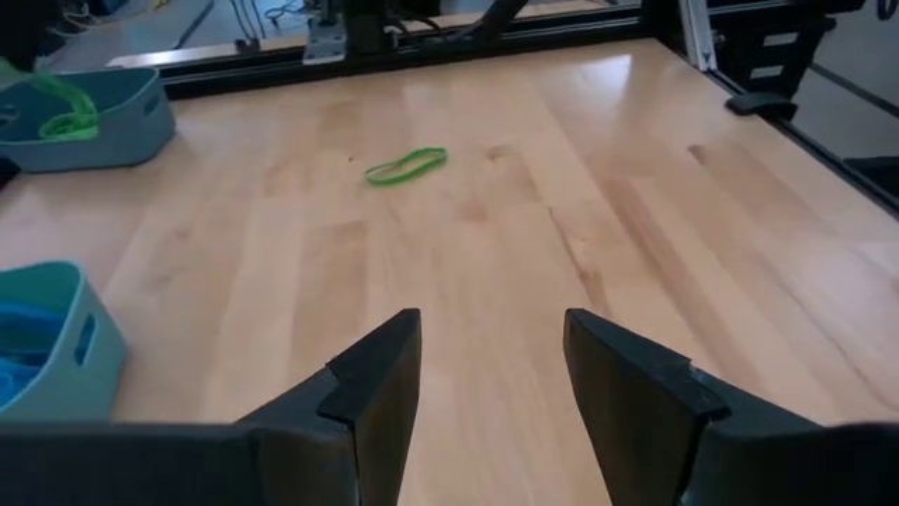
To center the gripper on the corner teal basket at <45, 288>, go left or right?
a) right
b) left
b
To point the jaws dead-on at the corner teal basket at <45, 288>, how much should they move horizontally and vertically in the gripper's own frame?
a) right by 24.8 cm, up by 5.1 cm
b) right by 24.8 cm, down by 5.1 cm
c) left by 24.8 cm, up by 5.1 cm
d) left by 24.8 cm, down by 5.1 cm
d
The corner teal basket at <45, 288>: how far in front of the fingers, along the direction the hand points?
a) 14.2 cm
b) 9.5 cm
a
